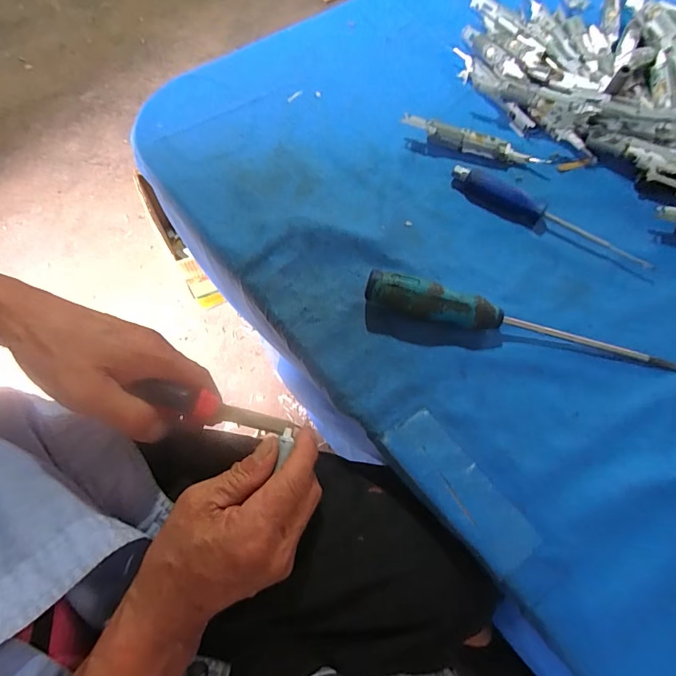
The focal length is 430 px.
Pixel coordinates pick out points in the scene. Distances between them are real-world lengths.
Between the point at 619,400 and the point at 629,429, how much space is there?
22 millimetres

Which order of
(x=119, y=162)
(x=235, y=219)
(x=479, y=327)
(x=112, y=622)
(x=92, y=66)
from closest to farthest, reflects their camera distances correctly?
(x=112, y=622) < (x=479, y=327) < (x=235, y=219) < (x=119, y=162) < (x=92, y=66)

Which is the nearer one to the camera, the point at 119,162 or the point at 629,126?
the point at 629,126

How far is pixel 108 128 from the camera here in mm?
1330

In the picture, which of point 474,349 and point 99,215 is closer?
point 474,349

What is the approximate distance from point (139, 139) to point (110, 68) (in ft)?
4.425

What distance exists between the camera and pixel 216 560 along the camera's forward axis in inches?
9.89

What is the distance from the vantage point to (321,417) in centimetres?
54.9

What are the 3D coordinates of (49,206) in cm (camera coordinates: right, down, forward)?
(-79.9, -36.5, 118.0)

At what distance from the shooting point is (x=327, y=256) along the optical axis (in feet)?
1.198

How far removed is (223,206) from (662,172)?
1.350 ft

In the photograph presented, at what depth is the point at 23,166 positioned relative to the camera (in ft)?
4.102

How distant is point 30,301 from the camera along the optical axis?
0.917 ft

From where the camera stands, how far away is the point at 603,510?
0.287 meters

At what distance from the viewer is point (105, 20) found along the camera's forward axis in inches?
61.97

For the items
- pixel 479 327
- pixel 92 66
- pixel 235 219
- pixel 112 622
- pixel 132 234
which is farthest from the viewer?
pixel 92 66

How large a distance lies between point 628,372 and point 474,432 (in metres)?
0.135

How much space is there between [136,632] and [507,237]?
40.3 centimetres

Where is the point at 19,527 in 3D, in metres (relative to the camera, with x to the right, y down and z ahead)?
(-0.201, 0.120, 0.270)

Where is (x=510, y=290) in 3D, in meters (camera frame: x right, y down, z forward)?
(0.146, -0.040, 0.362)

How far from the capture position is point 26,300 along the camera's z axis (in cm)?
27.8

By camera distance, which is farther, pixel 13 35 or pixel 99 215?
pixel 13 35

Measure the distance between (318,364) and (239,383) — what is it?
688 mm
